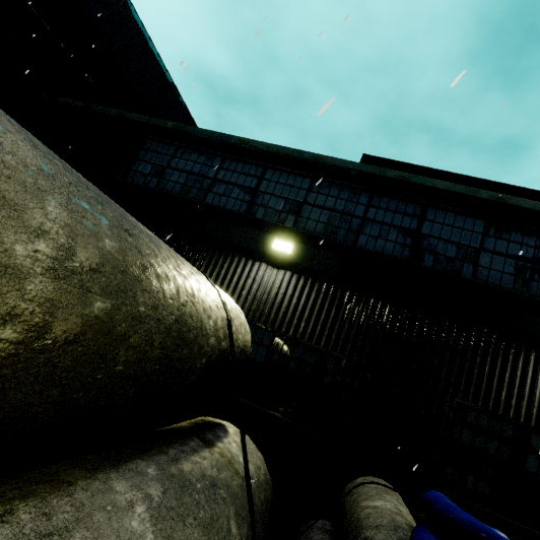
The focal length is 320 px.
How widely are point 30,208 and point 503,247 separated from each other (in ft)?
25.5

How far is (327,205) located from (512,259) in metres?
3.94

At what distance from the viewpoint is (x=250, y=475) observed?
377cm

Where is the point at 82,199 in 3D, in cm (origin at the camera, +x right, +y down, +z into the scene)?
(-104, -40, 184)

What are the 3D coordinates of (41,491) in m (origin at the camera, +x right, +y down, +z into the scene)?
(-1.23, 1.19, 1.79)

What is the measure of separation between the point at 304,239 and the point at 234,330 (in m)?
3.54

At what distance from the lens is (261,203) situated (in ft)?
25.9

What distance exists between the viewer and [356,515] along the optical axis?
13.6 ft

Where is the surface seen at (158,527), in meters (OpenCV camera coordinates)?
(-0.69, 1.61, 2.07)

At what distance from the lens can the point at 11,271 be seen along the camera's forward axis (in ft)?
4.22

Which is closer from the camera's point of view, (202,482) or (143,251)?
(143,251)

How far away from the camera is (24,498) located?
169 centimetres

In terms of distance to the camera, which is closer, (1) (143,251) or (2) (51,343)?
(2) (51,343)

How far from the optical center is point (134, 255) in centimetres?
217

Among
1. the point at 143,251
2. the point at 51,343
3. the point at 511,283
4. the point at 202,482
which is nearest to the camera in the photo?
the point at 51,343

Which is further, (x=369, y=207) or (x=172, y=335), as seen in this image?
(x=369, y=207)

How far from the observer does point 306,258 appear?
7081 mm

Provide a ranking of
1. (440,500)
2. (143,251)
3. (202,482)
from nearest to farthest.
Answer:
(143,251) → (202,482) → (440,500)

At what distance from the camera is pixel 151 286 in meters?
2.31

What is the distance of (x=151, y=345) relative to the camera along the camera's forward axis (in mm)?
2318

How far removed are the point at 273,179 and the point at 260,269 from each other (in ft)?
7.93

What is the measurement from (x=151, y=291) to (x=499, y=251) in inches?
275

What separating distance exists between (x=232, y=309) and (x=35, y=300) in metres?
3.21
